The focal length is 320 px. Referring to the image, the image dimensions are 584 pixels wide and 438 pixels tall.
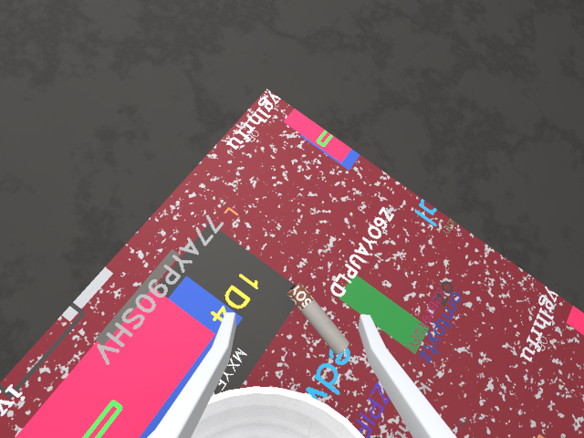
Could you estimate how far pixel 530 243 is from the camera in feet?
0.736

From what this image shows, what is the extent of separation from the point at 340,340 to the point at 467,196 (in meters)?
0.136

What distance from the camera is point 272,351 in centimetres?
18.4

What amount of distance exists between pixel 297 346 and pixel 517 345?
14.1cm

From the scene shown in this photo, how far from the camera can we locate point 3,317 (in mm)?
171

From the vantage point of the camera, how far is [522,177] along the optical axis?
0.778 ft

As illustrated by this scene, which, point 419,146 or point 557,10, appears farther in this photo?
point 557,10

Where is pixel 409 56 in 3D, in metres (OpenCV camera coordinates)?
(0.092, -0.127, 0.252)

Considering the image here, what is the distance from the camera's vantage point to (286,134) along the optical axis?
0.220 metres

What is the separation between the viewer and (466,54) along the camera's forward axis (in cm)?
26.0

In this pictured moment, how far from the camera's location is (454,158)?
9.20 inches

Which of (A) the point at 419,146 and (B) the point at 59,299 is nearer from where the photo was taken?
(B) the point at 59,299

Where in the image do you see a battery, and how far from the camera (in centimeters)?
(318, 318), 18.2 centimeters

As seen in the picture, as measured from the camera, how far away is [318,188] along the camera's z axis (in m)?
0.213

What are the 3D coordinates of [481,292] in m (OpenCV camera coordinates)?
(0.123, 0.048, 0.210)

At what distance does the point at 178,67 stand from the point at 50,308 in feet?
0.552

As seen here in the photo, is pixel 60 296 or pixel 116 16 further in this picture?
pixel 116 16

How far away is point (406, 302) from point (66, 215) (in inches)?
8.29
